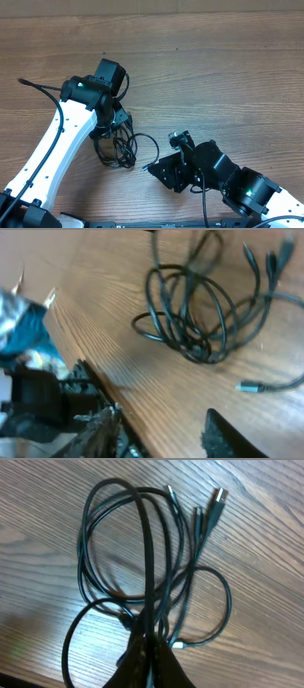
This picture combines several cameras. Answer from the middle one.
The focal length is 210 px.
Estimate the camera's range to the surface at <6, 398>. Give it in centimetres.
Around 24 centimetres.

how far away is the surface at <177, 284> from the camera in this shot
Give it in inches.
The depth is 14 inches.

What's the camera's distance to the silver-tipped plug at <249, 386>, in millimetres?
Maybe 228 millimetres.

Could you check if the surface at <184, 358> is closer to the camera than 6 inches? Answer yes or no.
No.

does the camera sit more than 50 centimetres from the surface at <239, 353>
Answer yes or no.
No.

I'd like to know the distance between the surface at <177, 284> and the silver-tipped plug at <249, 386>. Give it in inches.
Just about 8 inches.

